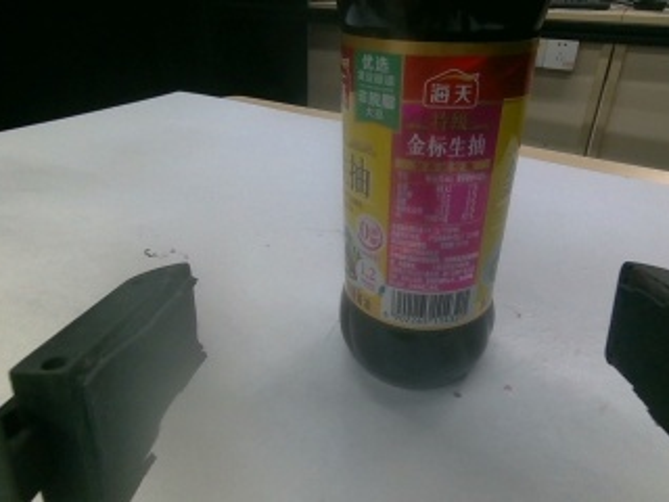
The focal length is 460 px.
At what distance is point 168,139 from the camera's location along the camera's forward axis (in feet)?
1.62

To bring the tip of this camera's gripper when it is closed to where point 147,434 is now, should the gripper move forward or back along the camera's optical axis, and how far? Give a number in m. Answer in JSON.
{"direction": "back", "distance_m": 0.038}

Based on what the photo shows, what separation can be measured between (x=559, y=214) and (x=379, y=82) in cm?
24.2

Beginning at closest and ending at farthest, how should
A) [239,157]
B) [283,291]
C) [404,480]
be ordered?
[404,480] < [283,291] < [239,157]

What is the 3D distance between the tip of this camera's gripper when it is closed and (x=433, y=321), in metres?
0.06

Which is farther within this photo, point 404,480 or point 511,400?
point 511,400

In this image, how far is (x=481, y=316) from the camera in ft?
0.57

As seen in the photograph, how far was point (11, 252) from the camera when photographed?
292 millimetres

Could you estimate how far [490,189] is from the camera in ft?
0.46

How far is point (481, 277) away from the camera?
159 millimetres

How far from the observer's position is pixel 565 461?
0.15 m

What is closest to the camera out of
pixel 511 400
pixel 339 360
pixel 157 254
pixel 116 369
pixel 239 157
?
pixel 116 369

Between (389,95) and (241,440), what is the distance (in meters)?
0.13

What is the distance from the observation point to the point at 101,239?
0.30m

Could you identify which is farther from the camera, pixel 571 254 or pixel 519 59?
pixel 571 254

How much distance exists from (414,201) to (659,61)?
1.44 metres

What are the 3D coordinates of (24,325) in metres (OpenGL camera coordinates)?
(-0.151, -0.036, -0.229)

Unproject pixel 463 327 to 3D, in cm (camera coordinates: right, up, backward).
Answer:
(4.9, -2.9, -16.9)

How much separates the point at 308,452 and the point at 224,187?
0.26 m

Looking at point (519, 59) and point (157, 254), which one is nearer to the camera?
point (519, 59)

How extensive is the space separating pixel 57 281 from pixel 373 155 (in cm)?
21.1

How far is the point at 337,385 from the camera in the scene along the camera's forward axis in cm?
18.9

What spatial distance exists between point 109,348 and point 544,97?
5.136 ft

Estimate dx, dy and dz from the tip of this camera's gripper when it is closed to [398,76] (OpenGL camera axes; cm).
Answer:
(0.2, 5.4, -1.2)

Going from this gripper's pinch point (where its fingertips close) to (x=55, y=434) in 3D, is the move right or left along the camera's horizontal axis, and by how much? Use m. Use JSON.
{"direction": "left", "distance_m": 0.052}

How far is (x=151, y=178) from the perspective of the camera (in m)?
0.39

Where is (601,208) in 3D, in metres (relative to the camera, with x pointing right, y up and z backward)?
(0.198, 0.032, -0.324)
